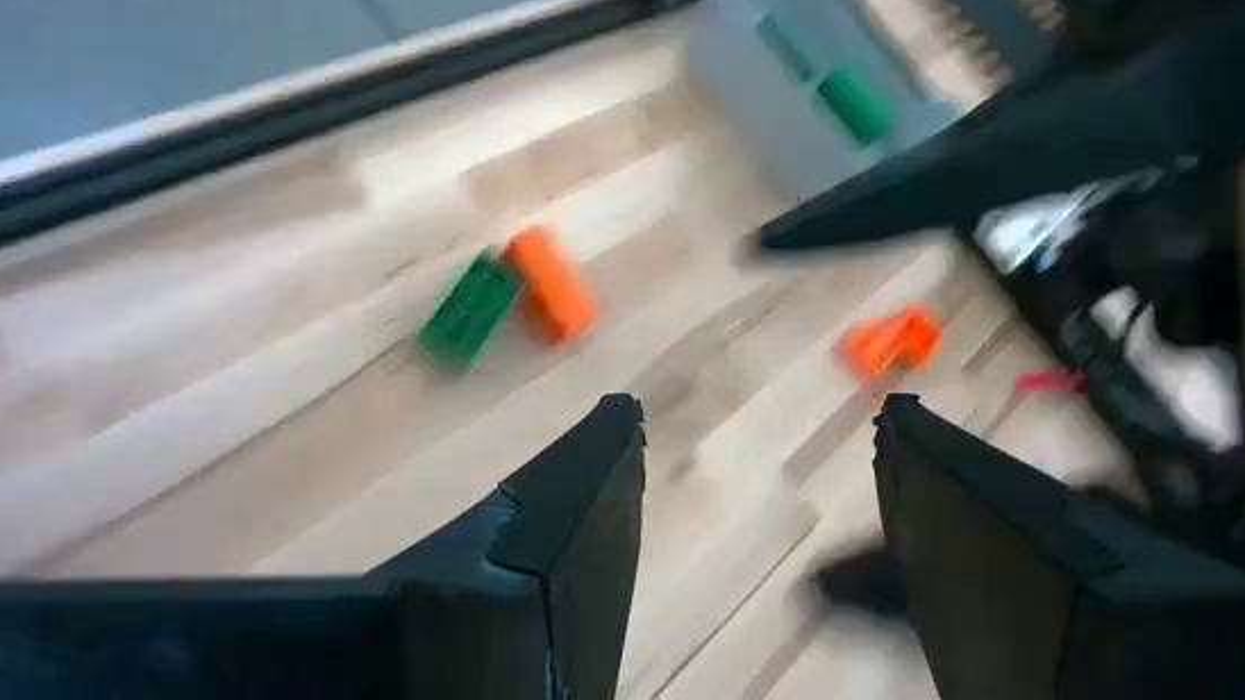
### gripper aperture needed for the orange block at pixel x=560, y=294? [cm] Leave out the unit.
3.2

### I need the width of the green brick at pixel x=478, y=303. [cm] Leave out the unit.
3.0

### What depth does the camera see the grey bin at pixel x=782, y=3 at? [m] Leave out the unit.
0.624

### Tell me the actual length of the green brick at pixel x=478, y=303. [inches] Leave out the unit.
2.5

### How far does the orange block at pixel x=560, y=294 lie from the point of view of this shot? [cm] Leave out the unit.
41.3

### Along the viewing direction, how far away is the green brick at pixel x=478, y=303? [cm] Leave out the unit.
40.3

